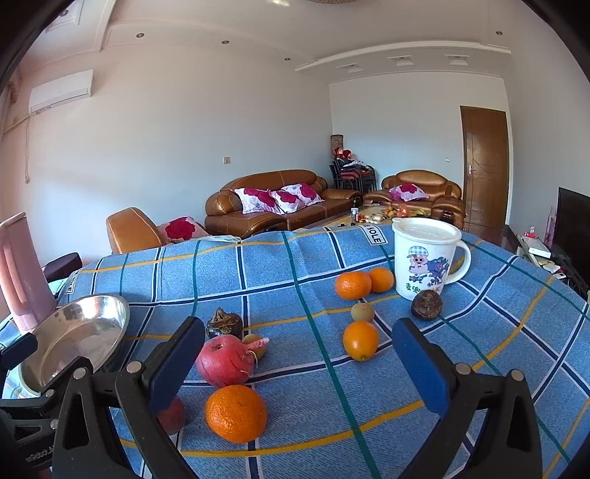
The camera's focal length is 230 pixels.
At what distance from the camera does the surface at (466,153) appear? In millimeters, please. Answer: 2814
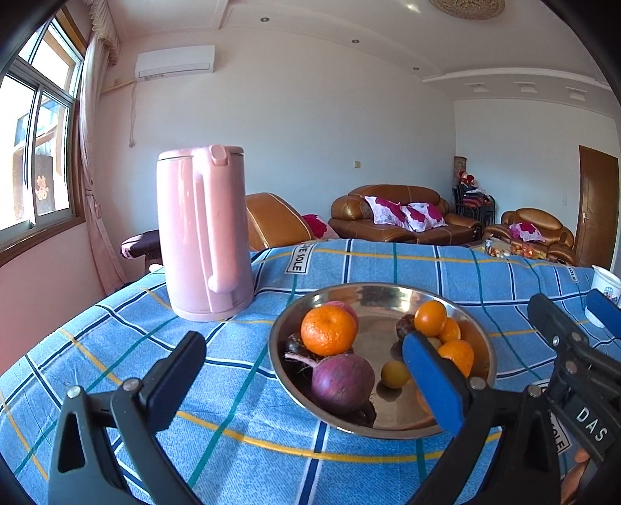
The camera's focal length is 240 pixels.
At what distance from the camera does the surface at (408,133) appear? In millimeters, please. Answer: 2949
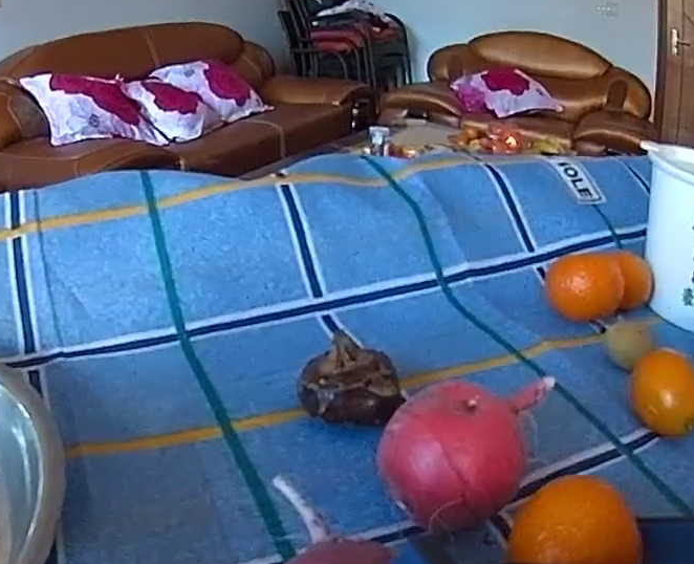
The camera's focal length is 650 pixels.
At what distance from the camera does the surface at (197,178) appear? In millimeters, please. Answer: 372
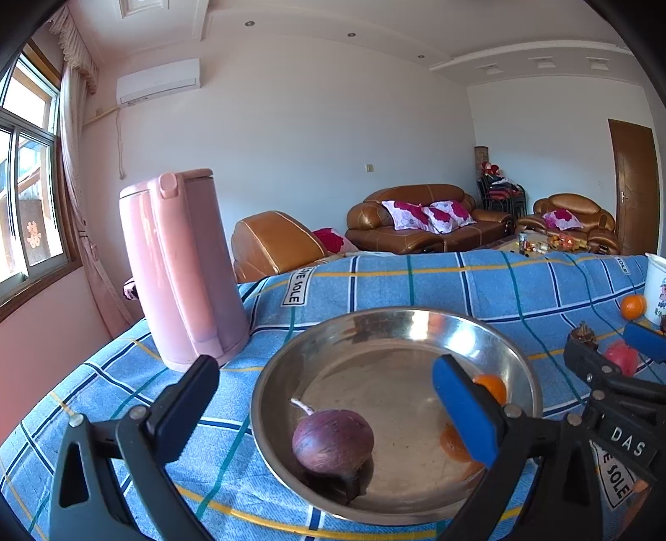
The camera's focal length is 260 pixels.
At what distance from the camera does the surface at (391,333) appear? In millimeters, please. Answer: 280
